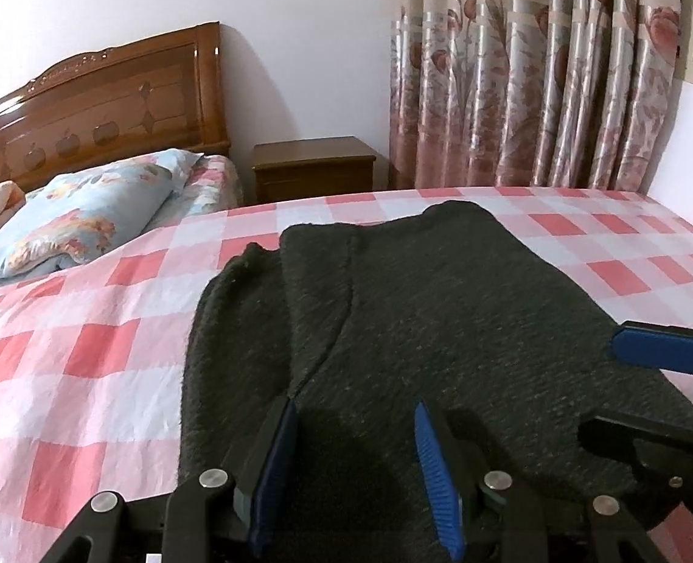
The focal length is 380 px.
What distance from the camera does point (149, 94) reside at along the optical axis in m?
1.28

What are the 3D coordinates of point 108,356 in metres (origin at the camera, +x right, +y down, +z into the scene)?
(-0.168, 0.050, 0.222)

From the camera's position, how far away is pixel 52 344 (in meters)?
0.23

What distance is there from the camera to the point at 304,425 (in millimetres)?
123

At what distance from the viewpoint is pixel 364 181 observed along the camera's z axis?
1431 mm

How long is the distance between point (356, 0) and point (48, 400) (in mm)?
1721

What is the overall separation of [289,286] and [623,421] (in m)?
0.17

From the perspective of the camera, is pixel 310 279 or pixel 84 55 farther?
pixel 84 55

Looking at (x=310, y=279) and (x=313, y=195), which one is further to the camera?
(x=313, y=195)

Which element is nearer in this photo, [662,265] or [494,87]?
[662,265]

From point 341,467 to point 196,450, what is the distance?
0.05 metres

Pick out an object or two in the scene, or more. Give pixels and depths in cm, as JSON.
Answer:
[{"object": "dark knitted garment", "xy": [424, 322], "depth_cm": 17.0}, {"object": "bed", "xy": [59, 347], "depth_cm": 22.8}, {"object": "small nightstand", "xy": [315, 167], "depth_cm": 136.9}, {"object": "carved wooden headboard", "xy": [96, 103], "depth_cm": 122.4}]

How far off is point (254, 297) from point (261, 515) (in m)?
0.15

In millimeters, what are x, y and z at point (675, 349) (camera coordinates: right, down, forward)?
(139, 26, 110)

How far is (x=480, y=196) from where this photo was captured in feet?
1.45

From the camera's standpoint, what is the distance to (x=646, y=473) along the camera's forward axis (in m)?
0.08

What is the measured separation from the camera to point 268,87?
1467 millimetres

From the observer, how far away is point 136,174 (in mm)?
888
